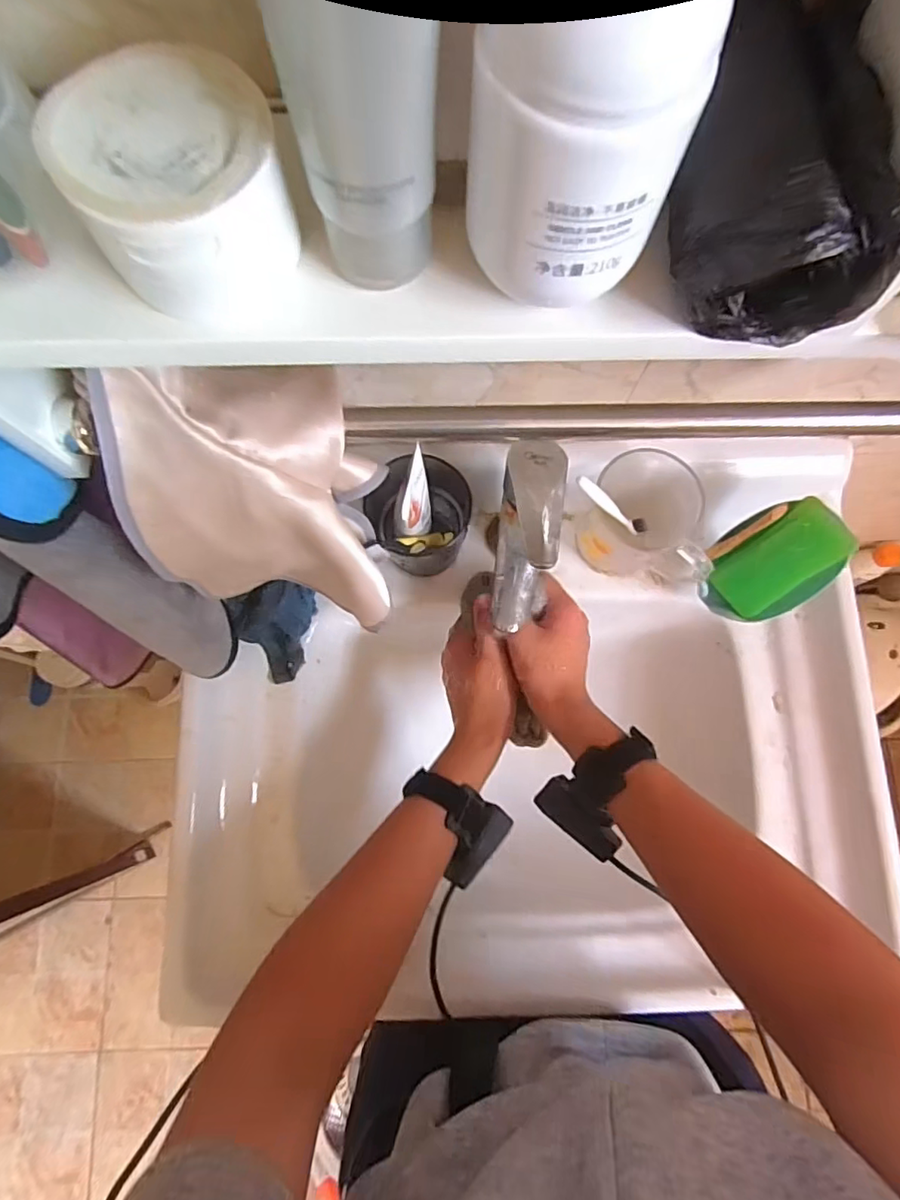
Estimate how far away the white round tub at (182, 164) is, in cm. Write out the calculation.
Edge pixels: (105, 55), (256, 303)
Physical span ≈ 9.5 cm
Apparent span = √((256 − 105)² + (303 − 55)²) = 290 px
Focal length ≈ 560 px
Depth = focal length × physical span / apparent span = 560 × 9.5 / 290 = 18.3 cm
